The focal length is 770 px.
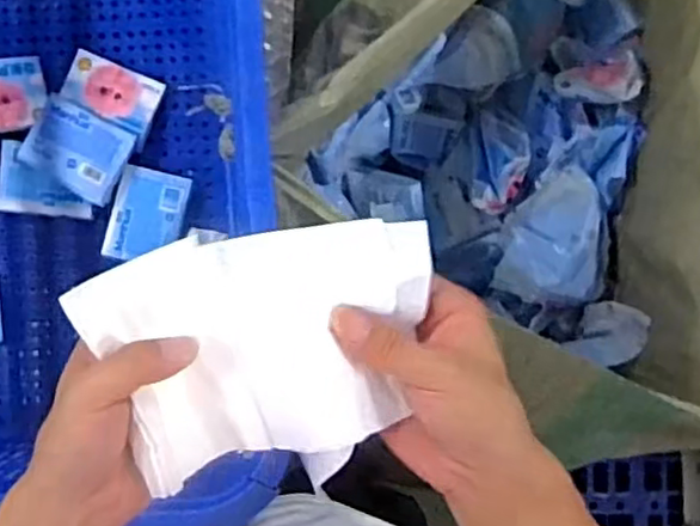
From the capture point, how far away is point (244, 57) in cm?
64.7

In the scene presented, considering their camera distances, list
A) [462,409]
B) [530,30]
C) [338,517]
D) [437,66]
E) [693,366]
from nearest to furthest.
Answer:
[462,409] < [338,517] < [693,366] < [437,66] < [530,30]

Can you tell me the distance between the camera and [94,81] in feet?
3.29

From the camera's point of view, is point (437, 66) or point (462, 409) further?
point (437, 66)

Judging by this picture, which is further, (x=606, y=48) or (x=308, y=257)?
(x=606, y=48)

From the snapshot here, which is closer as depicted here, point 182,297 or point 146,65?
point 182,297

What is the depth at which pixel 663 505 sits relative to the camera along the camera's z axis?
2.671 feet

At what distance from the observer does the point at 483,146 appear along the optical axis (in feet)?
3.11

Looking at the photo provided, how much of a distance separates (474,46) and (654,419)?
485mm

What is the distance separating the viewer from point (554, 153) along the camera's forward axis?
3.125 ft

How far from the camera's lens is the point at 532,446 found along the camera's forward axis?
0.39 metres

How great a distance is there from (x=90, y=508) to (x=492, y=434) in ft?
0.67

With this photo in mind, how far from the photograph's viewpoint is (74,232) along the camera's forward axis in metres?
1.03

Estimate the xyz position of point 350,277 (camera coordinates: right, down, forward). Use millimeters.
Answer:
(0, 8, 391)

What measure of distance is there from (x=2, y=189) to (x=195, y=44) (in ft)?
1.05

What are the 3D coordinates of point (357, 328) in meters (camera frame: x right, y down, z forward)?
(0.003, 0.033, 0.385)

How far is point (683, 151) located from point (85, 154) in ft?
2.19

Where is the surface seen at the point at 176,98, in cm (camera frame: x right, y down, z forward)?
(-23.5, -21.8, 104.4)

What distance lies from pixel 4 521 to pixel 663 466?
68.8cm

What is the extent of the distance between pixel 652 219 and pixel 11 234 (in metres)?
0.79

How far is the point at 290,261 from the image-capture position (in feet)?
1.27

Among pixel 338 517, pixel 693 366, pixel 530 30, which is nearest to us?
pixel 338 517

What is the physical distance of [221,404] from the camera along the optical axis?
0.41 m
